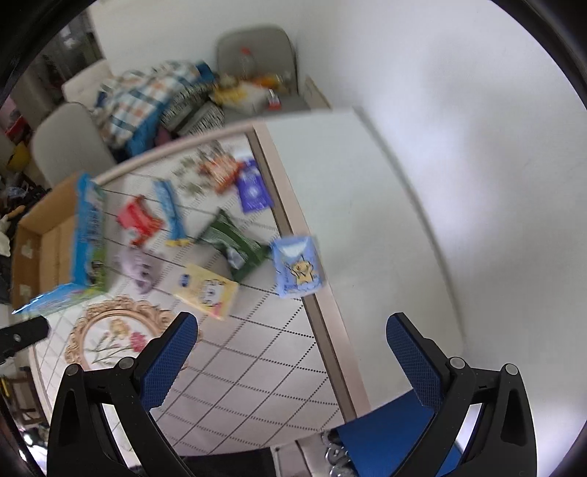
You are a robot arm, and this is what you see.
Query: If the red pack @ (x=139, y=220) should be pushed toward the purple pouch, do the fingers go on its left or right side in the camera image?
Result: Left.
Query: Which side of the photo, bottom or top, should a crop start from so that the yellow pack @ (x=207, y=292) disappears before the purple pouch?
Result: Bottom.
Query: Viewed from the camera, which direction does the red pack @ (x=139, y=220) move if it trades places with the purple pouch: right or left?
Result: Right.
